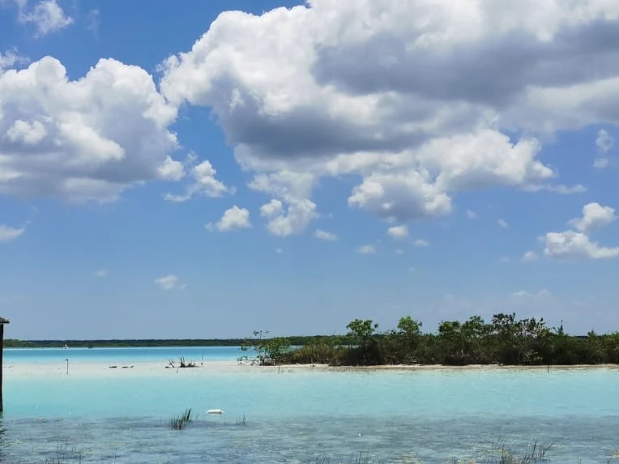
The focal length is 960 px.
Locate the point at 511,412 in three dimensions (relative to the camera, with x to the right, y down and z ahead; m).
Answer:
(8.41, 7.63, 40.97)

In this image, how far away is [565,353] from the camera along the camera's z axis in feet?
266

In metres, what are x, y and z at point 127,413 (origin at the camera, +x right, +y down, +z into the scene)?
(-8.17, 8.17, 42.46)

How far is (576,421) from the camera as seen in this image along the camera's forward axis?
36.9m

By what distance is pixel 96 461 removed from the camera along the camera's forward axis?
82.3 ft

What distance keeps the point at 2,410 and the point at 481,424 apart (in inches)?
828

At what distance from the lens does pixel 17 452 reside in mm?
27549

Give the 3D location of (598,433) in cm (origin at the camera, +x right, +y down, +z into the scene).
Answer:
(949, 672, 3253)

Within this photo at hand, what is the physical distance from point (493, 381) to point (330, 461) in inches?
1623

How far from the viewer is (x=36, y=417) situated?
4033 cm

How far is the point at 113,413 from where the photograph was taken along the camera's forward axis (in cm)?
4245

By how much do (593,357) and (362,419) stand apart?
159 feet

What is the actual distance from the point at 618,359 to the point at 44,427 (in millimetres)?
57711

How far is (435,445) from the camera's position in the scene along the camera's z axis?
94.2 feet

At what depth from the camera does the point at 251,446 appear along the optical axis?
94.1 feet

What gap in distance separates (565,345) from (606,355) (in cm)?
377

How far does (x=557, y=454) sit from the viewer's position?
2669 cm

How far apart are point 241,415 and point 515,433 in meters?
12.7
